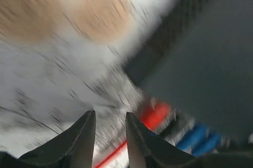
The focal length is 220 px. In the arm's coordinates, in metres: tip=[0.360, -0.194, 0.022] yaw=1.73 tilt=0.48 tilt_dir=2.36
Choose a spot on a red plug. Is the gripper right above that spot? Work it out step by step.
Red plug: pixel (157, 113)
Going straight down, the gripper lands at: (107, 112)
Gap right in the picture ≈ 0.039 m
Gap up in the picture ≈ -0.009 m
Picture right, in the arm's axes = (cos(yaw), sin(yaw)) = (cos(1.73), sin(1.73)) = (-0.159, 0.987)
Picture up, in the arm's axes = (-sin(yaw), cos(yaw)) = (-0.987, -0.159)
Move = gap right × picture right + gap up × picture up = 0.039 × (-0.159, 0.987) + (-0.009) × (-0.987, -0.159) = (0.003, 0.040) m
New position = tip + move = (0.360, -0.194) + (0.003, 0.040) = (0.363, -0.154) m
Distance to move = √(0.003² + 0.040²) = 0.040 m
Lined up (within 0.02 m)? 0.040 ≥ 0.02, so no
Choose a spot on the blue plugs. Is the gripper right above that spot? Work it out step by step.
Blue plugs: pixel (197, 136)
Going straight down, the gripper lands at: (107, 112)
Gap right in the picture ≈ 0.078 m
Gap up in the picture ≈ -0.040 m
Picture right, in the arm's axes = (cos(yaw), sin(yaw)) = (cos(1.73), sin(1.73)) = (-0.159, 0.987)
Picture up, in the arm's axes = (-sin(yaw), cos(yaw)) = (-0.987, -0.159)
Move = gap right × picture right + gap up × picture up = 0.078 × (-0.159, 0.987) + (-0.040) × (-0.987, -0.159) = (0.027, 0.083) m
New position = tip + move = (0.360, -0.194) + (0.027, 0.083) = (0.387, -0.111) m
Distance to move = √(0.027² + 0.083²) = 0.087 m
Lined up (within 0.02 m)? 0.087 ≥ 0.02, so no
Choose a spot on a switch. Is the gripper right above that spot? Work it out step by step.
Switch: pixel (225, 61)
Going straight down, the gripper lands at: (107, 112)
Gap right in the picture ≈ 0.073 m
Gap up in the picture ≈ 0.038 m
Picture right, in the arm's axes = (cos(yaw), sin(yaw)) = (cos(1.73), sin(1.73)) = (-0.159, 0.987)
Picture up, in the arm's axes = (-sin(yaw), cos(yaw)) = (-0.987, -0.159)
Move = gap right × picture right + gap up × picture up = 0.073 × (-0.159, 0.987) + 0.038 × (-0.987, -0.159) = (-0.049, 0.066) m
New position = tip + move = (0.360, -0.194) + (-0.049, 0.066) = (0.311, -0.128) m
Distance to move = √((-0.049)² + 0.066²) = 0.082 m
Lined up (within 0.02 m)? 0.082 ≥ 0.02, so no
